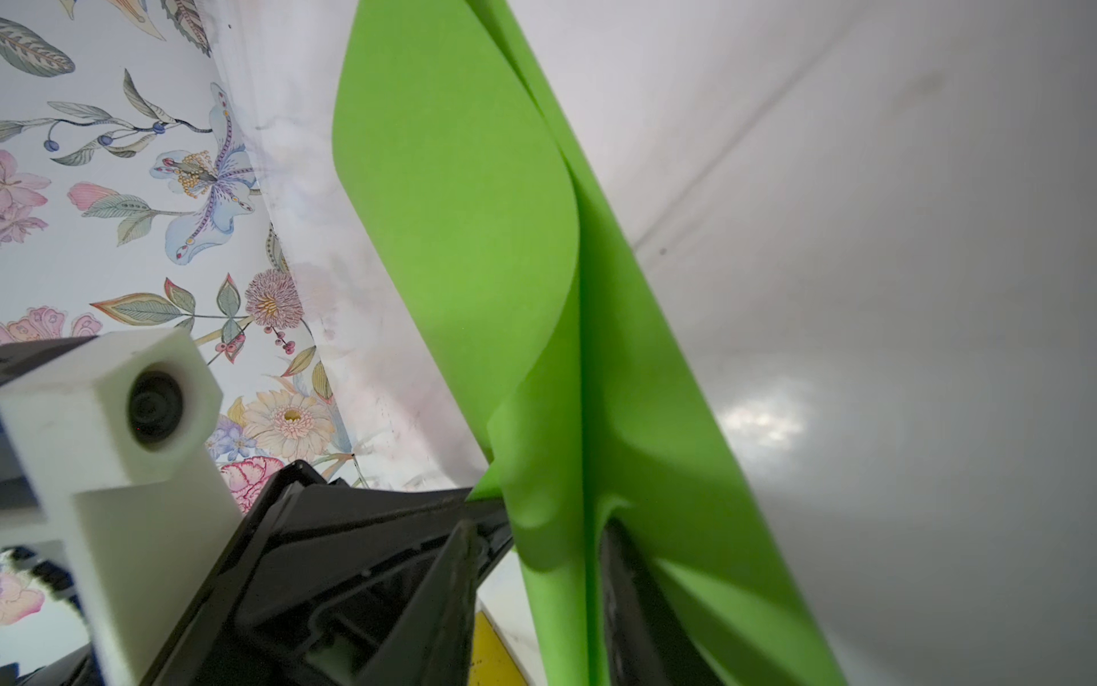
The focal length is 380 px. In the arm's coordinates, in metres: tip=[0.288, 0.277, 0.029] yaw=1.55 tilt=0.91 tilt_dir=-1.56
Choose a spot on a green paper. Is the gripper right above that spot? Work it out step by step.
Green paper: at (470, 184)
Going straight down, the gripper lands at: (550, 527)
Offset right in the image: about -0.036 m
Offset up in the image: about 0.074 m
Image right, in the arm's axes = (cos(yaw), sin(yaw)) = (cos(1.55), sin(1.55)) = (0.021, 1.000)
Image up, in the arm's axes = (-sin(yaw), cos(yaw)) = (-1.000, 0.021)
Move = offset right * image right + offset up * image up = -0.036 * (0.021, 1.000) + 0.074 * (-1.000, 0.021) = (-0.075, -0.034) m
Target = tip + move = (0.288, 0.277) + (-0.075, -0.034) = (0.213, 0.243) m
Length of the move = sqrt((-0.075)^2 + (-0.034)^2) = 0.082 m
Lined up (within 0.02 m)? 0.082 >= 0.02, so no
